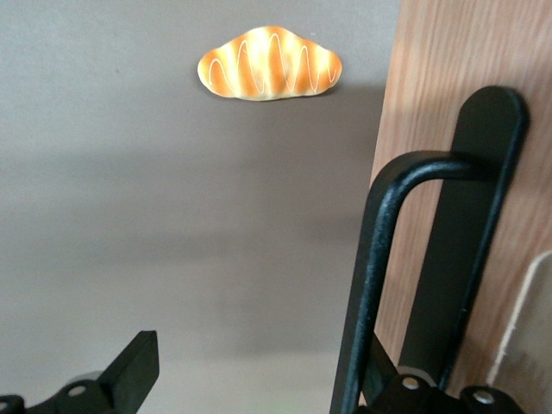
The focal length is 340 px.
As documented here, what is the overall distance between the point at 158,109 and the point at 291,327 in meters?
0.306

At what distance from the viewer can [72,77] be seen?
320mm

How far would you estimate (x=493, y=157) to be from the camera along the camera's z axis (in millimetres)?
107

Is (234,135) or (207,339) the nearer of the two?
(234,135)

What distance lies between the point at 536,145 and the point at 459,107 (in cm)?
3.5

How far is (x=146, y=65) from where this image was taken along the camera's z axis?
1.055 feet

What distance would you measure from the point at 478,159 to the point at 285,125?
25.7 cm

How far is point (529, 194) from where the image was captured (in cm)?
9.9

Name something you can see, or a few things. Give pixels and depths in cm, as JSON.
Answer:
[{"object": "striped bread roll", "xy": [268, 63], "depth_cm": 29.6}, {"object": "handle", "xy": [379, 259], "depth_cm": 10.7}]

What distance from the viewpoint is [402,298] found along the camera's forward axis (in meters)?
0.159

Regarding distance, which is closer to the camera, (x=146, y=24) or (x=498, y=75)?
(x=498, y=75)

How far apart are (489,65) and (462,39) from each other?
1.9 cm

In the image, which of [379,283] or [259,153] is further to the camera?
[259,153]

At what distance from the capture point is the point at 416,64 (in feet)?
0.489

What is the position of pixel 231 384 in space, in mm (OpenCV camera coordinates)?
(-66, 240, 464)

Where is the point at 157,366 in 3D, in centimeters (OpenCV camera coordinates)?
(-5.3, 6.8, 14.6)

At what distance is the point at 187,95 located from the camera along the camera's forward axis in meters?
0.333

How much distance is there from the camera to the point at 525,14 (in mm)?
100
